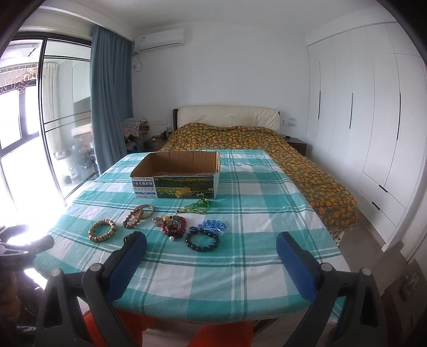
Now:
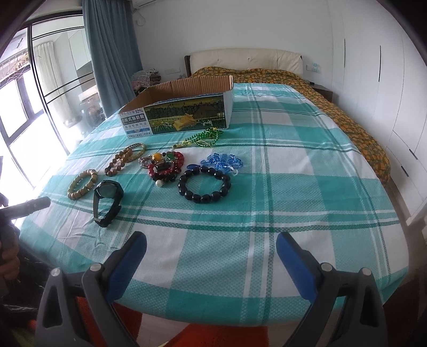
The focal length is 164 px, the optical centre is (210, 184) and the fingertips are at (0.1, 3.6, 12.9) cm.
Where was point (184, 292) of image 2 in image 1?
[197, 300]
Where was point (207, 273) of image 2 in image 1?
[210, 289]
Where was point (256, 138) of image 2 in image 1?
[235, 207]
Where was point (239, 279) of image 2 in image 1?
[228, 291]
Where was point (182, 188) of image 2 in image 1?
[188, 242]
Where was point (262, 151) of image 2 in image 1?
[238, 217]
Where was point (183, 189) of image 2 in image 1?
[189, 243]
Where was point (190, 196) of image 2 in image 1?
[194, 247]
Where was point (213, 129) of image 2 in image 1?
[205, 200]
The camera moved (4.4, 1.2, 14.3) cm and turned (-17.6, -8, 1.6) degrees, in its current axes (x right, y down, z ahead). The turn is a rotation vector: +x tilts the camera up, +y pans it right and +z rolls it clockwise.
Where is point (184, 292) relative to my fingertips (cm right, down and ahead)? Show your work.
In image 1: (197, 300)
Lens distortion: too large to triangulate
Estimated depth: about 13.7 cm
Right of the camera: about -2.6 cm
Down from the camera: about 10.8 cm
Offset = (right, down, depth) - fingertips = (-2.6, 10.8, 13.7) - (0.1, 3.6, 12.9) = (-2.7, 7.2, 0.8) cm
Would closing now pinch that exact spot? no
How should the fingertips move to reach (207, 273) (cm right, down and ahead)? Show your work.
In image 1: (210, 289)
Lens distortion: too large to triangulate
Estimated depth: about 14.8 cm
Right of the camera: about -0.3 cm
Down from the camera: about 9.0 cm
Offset = (right, down, depth) - fingertips = (-0.3, 9.0, 14.8) - (0.1, 3.6, 12.9) = (-0.4, 5.4, 1.9) cm
Would closing now pinch that exact spot? no
